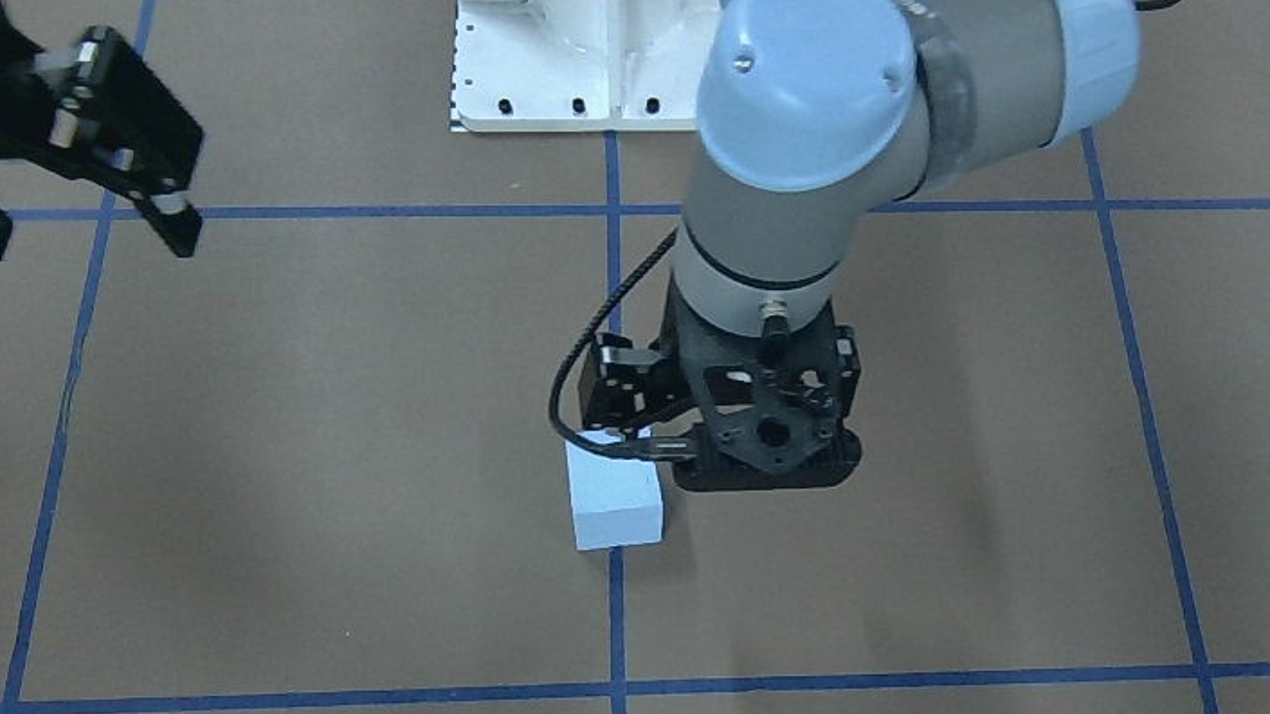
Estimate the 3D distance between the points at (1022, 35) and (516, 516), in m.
0.505
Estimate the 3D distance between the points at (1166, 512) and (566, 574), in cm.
43.9
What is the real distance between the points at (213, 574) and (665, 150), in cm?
49.0
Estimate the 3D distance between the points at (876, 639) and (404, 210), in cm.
50.7
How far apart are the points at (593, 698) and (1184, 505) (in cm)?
45.4
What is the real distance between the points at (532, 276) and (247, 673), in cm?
36.8
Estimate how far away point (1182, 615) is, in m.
0.876
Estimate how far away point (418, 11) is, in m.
1.074
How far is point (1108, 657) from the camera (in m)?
0.861
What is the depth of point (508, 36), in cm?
104.9
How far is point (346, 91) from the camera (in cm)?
103.3
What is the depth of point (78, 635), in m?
0.837
